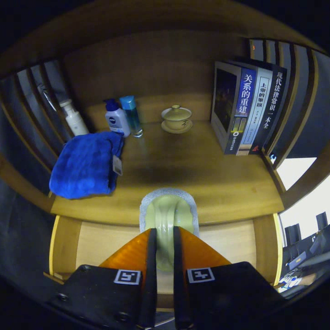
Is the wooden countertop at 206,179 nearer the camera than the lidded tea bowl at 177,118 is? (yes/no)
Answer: yes
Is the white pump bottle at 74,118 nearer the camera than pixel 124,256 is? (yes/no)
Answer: no
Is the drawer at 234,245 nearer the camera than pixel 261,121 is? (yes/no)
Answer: no
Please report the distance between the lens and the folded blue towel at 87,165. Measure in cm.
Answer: Maybe 30.4 centimeters.
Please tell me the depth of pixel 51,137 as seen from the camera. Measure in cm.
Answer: The camera is 30.8 centimeters from pixel 51,137.
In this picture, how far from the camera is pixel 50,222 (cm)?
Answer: Depth: 29.4 centimeters.
